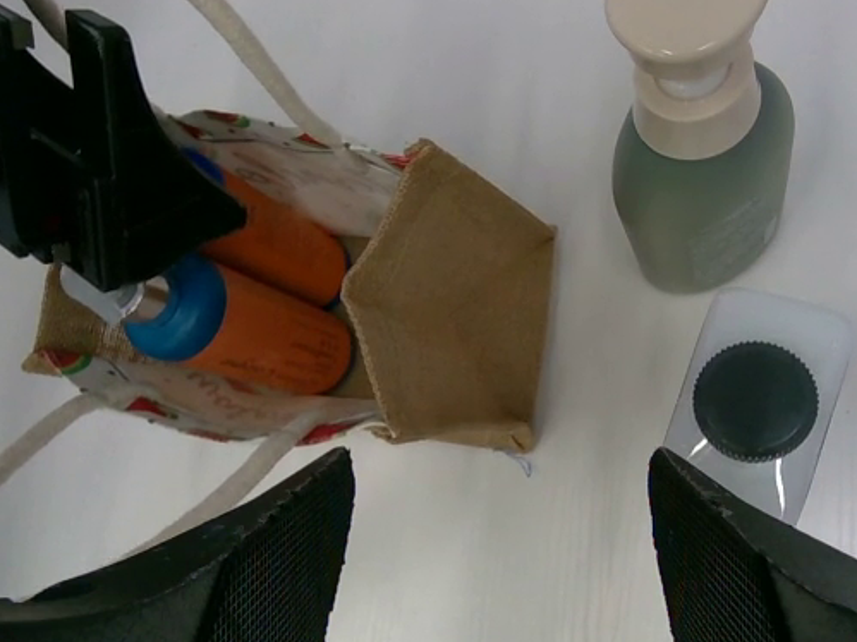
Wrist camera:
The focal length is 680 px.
Q1. Give me the side offset to the bottle seen at column 705, row 146, measured from the fingertips. A rough figure will do.
A1. Right 0.07m

Q2. How far must the arm move sideways so the gripper is aligned with the cream cap? A rough figure will do.
A2. Right 0.05m

Q3. From the fingertips, how far forward (along the gripper axis) is the cream cap? A rough figure will do.
A3. About 0.12m

